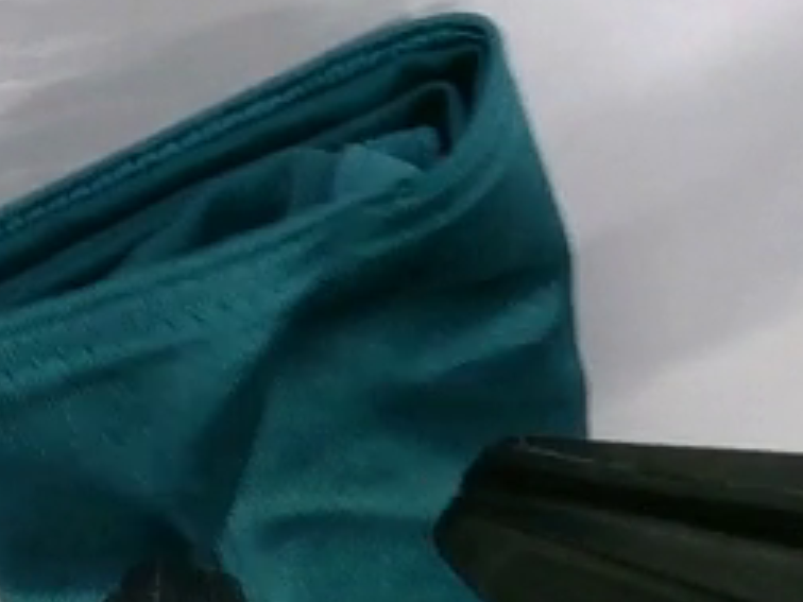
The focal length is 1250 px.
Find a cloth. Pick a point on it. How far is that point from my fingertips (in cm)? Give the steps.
Where the fingertips would meet: pixel (183, 587), depth ≈ 14.9 cm
Cloth: pixel (240, 345), depth ≈ 14.8 cm
Ahead = object depth - fingertip depth = 14.8 - 14.9 = -0.1 cm
Right of the fingertips ≈ 0.7 cm
Down from the fingertips ≈ -2.9 cm
Distance = √(ahead² + right² + down²) = √((-0.1)² + 0.7² + (-2.9)²) = 3.0 cm
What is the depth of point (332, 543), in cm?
17.3
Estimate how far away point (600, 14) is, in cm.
17.1
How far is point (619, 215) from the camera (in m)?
0.189
